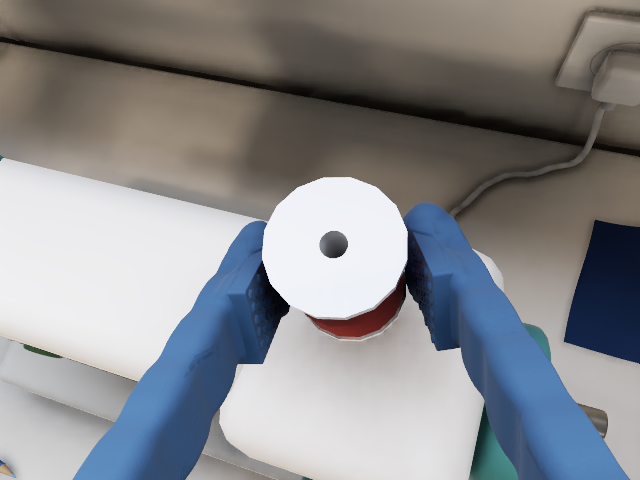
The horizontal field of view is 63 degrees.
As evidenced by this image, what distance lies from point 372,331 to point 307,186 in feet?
0.20

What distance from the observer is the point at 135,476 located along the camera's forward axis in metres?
0.09

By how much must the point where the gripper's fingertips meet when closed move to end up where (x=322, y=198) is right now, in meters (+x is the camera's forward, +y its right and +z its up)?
(-0.031, -0.008, 0.018)

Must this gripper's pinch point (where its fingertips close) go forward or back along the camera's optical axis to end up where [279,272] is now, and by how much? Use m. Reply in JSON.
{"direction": "back", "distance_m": 0.036}

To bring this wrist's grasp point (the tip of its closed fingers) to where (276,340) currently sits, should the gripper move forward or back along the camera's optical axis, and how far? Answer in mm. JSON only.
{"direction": "forward", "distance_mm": 43}

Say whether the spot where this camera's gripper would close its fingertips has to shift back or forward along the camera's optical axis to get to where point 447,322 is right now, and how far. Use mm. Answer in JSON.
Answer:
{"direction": "back", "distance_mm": 36}

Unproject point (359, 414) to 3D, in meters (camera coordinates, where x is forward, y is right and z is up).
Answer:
(0.206, 0.016, -0.069)

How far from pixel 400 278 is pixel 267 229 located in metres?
0.04

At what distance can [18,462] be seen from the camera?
494 millimetres

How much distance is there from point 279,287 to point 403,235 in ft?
0.12

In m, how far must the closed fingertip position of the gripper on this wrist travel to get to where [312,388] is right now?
0.07

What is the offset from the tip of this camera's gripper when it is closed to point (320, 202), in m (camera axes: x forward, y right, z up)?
(-0.032, -0.009, 0.016)

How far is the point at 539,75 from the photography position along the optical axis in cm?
44.7

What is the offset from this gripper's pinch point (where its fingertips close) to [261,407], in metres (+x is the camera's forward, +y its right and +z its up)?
(0.035, -0.033, -0.062)

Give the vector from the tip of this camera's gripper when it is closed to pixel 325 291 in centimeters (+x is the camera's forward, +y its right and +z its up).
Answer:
(-3.9, -0.7, -0.8)

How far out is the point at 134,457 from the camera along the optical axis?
96mm

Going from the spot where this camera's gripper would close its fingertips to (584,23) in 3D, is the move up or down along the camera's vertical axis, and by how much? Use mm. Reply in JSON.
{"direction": "up", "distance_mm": 160}

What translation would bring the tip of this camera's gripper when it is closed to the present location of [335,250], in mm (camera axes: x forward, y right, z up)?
(-17, -4, 3)

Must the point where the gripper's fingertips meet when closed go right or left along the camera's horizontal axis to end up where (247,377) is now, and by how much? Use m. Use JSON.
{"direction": "left", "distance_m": 0.039}

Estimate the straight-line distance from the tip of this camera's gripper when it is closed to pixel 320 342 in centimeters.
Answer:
5.5
